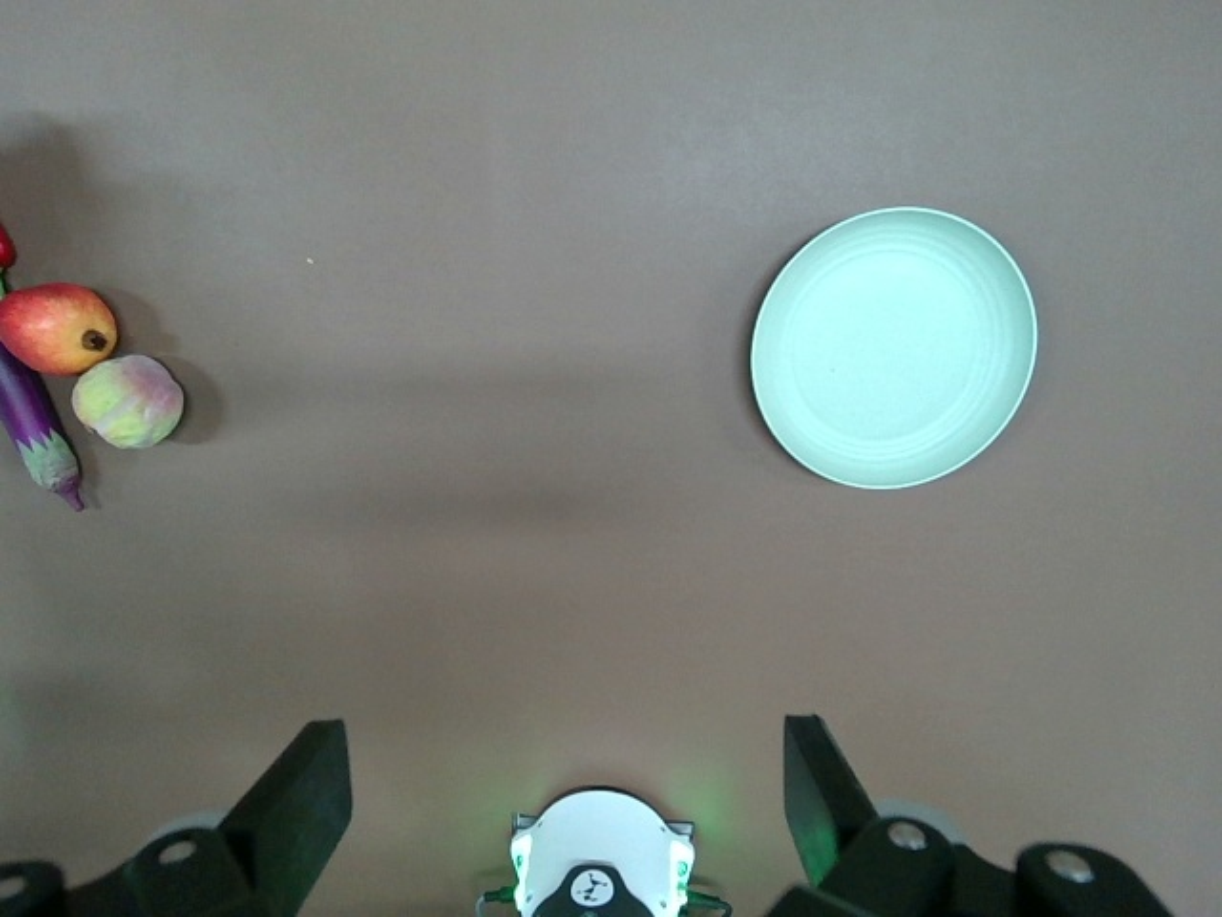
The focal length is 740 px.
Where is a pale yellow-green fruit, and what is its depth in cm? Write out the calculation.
Location: (128, 400)
Opposite edges: (98, 432), (162, 368)
Apparent span = sqrt((162 - 98)^2 + (432 - 368)^2) = 91 px
True span ≈ 7.2 cm
Distance = focal length * true span / apparent span = 740 * 7.2 / 91 = 58.5 cm
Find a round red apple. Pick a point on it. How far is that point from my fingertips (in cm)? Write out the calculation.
Where the fingertips would meet: pixel (566, 730), depth ≈ 16.4 cm
Round red apple: pixel (58, 325), depth ≈ 59.4 cm
Forward = object depth - fingertip depth = 59.4 - 16.4 = 43.0 cm
Right of the fingertips ≈ -44.1 cm
Down from the fingertips ≈ -17.0 cm
Total distance = sqrt(forward^2 + right^2 + down^2) = sqrt(43.0^2 + (-44.1)^2 + (-17.0)^2) = 63.9 cm
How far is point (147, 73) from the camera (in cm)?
58.1
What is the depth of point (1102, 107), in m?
0.545
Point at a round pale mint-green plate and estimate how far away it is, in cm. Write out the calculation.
Location: (892, 344)
Opposite edges: (790, 452), (997, 245)
Apparent span = sqrt((997 - 790)^2 + (452 - 245)^2) = 293 px
True span ≈ 22.3 cm
Distance = focal length * true span / apparent span = 740 * 22.3 / 293 = 56.3 cm
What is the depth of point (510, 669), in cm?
71.4
